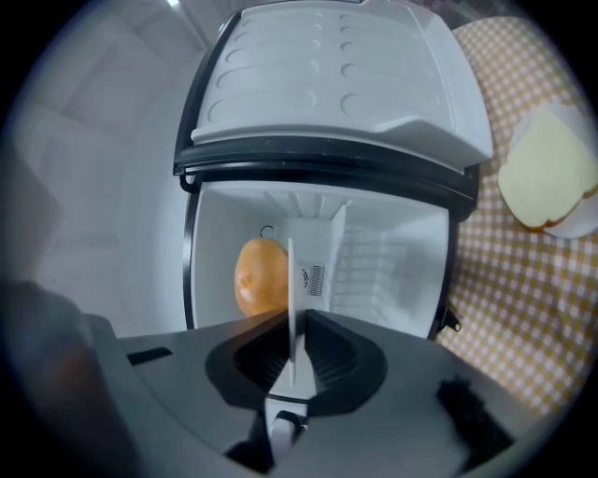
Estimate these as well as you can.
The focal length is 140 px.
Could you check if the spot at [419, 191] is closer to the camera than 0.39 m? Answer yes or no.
yes
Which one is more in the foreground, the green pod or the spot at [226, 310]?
I can't see the green pod here.
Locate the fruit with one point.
[261, 278]
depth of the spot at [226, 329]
~0.066 m
